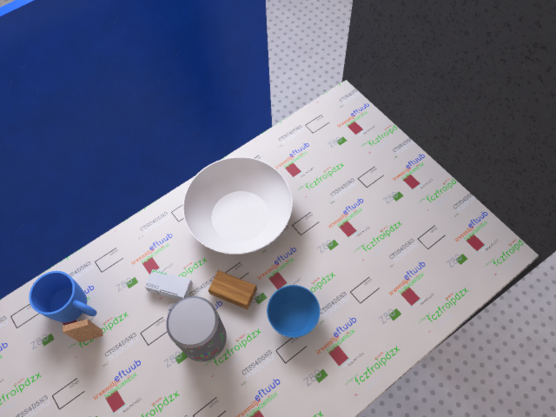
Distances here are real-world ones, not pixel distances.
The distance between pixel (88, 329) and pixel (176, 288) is 146 mm.
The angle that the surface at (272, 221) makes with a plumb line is 51°.
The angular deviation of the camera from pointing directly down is 27°.
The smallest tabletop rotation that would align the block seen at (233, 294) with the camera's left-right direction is 23°.
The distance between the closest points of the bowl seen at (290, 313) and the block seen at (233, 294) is 37 mm.
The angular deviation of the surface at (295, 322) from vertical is 90°.
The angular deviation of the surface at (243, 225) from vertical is 90°.
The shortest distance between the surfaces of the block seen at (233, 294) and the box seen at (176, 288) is 34 mm.
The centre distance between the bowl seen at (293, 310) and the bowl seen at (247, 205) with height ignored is 206 mm.
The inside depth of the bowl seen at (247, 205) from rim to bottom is 51 mm.
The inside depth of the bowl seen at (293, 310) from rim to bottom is 36 mm.
